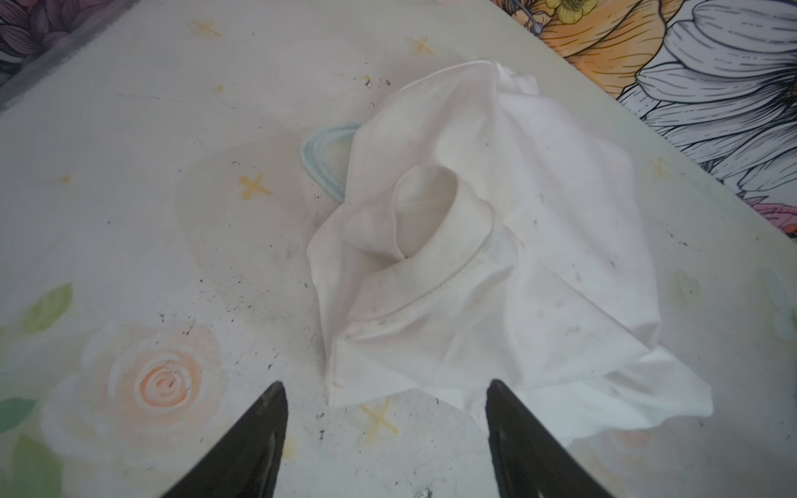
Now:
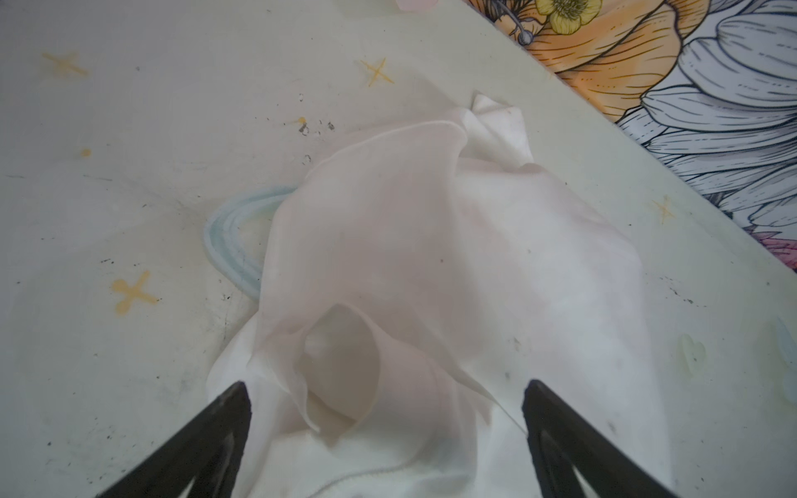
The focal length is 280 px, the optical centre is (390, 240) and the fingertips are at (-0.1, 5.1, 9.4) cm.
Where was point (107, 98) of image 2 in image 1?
[234, 52]
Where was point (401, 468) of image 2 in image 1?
[466, 264]
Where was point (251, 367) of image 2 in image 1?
[342, 235]
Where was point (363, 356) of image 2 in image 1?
[434, 209]
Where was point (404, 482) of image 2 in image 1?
[465, 288]
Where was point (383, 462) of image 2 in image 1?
[452, 266]
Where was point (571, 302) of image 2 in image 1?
[581, 182]
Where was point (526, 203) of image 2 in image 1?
[546, 115]
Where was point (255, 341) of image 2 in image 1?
[342, 219]
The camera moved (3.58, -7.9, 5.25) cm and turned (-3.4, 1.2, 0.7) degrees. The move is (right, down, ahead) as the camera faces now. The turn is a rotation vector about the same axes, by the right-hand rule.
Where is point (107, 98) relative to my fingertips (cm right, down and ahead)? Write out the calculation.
In image 1: (234, 52)
Lens distortion: small
With the camera's turn undone = (234, 52) rotated by (3.4, -1.2, -0.7) degrees = (217, 26)
Shift in x = 217 - 107 = 110 px
Pixels from centre = 217 - 390 = -173 px
Depth = (focal length * move right - pixels from centre * move ahead) / shift = (280 * 3.58 - (-173) * 5.25) / 110 = (1002.4 - (-908.25)) / 110 = 1910.65 / 110 = 17.4 cm
Right of the camera ~ -17.6 cm
Down from the camera ~ -8.3 cm
Offset = (right, down, depth) - fingertips = (-17.6, -8.3, 17.4) - (-0.1, 5.1, 9.4) = (-17.5, -13.4, 8.0) cm
Between the fingers? no
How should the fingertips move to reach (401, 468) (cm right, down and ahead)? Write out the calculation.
In image 1: (466, 264)
Lens distortion: small
With the camera's turn undone = (466, 264) rotated by (3.4, -1.2, -0.7) degrees = (460, 246)
Shift in y = 246 - 468 = -222 px
Pixels from centre = 246 - 240 = 6 px
Depth = (focal length * move down - pixels from centre * move ahead) / shift = (280 * (-7.9) - 6 * 5.25) / (-222) = (-2212 - 31.5) / (-222) = -2243.5 / (-222) = 10.1 cm
Right of the camera ~ 0.4 cm
Down from the camera ~ 7.7 cm
Offset = (right, down, depth) - fingertips = (0.4, 7.7, 10.1) - (-0.1, 5.1, 9.4) = (0.5, 2.6, 0.7) cm
Between the fingers? no
